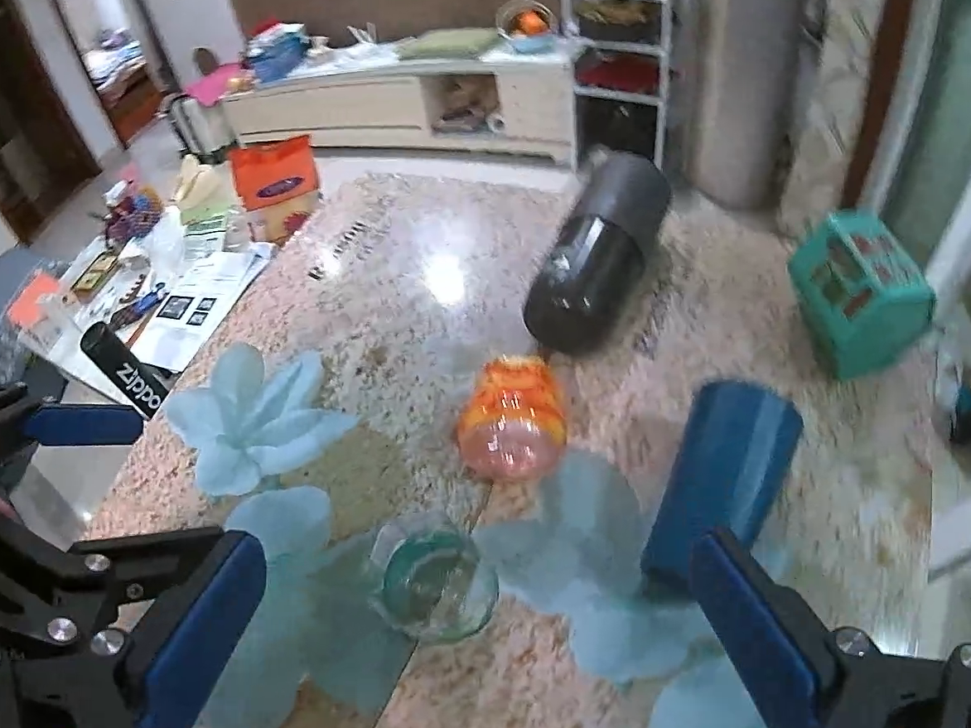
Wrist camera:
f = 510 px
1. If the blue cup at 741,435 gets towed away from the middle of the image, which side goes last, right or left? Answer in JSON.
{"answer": "left"}
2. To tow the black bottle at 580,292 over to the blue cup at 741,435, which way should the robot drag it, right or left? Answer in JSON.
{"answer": "right"}
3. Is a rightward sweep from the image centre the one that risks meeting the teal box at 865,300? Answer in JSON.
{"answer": "yes"}
